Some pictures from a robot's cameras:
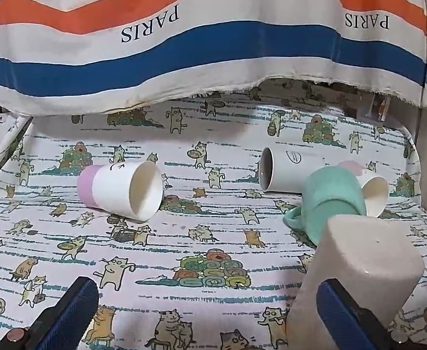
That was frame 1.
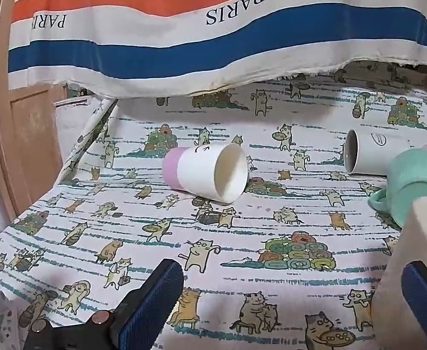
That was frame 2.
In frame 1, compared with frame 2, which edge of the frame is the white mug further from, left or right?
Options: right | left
right
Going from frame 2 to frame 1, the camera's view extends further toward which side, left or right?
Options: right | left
right
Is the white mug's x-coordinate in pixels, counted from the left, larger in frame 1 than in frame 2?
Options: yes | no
no
